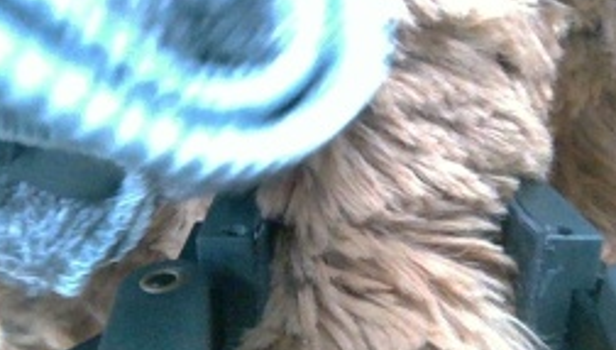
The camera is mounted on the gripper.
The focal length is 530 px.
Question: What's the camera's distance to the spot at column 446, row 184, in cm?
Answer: Close to 7.2 cm.

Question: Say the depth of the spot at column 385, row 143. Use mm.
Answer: 73 mm.

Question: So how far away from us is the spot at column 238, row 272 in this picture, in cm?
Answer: Somewhere near 7.2 cm.

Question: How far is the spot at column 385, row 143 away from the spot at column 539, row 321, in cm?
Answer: Just about 3.2 cm.

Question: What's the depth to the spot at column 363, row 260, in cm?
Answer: It's roughly 7.2 cm from the lens.

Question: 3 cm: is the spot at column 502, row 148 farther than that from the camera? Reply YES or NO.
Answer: YES

